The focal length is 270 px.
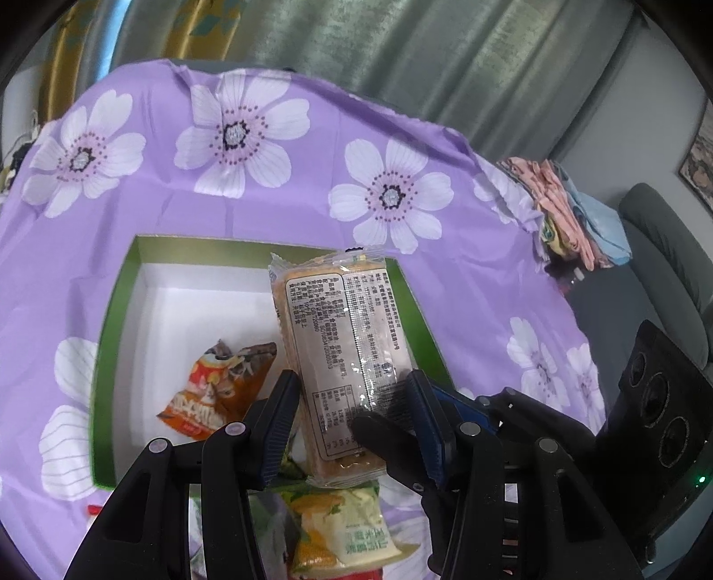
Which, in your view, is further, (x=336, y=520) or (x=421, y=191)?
(x=421, y=191)

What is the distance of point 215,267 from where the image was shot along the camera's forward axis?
0.768 ft

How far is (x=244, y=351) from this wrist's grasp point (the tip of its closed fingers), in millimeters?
95

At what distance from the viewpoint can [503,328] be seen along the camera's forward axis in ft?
1.399

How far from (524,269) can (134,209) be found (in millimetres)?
818

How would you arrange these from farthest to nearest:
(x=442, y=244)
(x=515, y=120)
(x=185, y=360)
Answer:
(x=515, y=120) > (x=442, y=244) > (x=185, y=360)

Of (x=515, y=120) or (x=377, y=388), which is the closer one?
(x=377, y=388)

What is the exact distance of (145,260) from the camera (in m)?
0.197

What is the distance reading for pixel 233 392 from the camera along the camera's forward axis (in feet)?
0.566

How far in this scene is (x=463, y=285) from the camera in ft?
1.477

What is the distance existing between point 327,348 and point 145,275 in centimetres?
21.5

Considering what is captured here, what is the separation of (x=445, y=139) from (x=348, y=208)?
22.6 cm

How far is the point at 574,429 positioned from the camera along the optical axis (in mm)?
107

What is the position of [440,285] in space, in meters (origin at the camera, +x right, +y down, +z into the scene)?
(0.136, -0.030, 0.419)

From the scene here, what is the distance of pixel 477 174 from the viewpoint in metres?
0.481

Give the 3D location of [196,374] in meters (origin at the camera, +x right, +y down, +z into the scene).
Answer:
(-0.110, 0.049, 0.165)

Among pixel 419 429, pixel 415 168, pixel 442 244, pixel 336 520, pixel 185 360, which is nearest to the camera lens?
pixel 419 429

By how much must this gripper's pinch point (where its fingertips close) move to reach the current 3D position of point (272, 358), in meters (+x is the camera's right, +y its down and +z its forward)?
(-0.060, 0.005, 0.063)

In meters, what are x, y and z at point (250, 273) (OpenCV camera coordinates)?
(-0.102, -0.031, 0.255)

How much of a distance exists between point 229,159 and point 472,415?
45.1cm

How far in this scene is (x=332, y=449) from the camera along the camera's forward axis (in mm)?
106

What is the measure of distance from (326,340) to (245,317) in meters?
0.168

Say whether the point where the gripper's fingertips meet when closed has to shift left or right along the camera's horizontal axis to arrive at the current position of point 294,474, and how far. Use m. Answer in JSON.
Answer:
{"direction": "left", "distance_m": 0.038}

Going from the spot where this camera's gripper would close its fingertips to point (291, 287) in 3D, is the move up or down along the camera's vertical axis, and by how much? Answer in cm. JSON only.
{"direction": "up", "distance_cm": 4.3}

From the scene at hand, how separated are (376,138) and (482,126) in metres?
0.736

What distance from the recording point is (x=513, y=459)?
0.062 m

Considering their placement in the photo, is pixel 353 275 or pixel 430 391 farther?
pixel 353 275
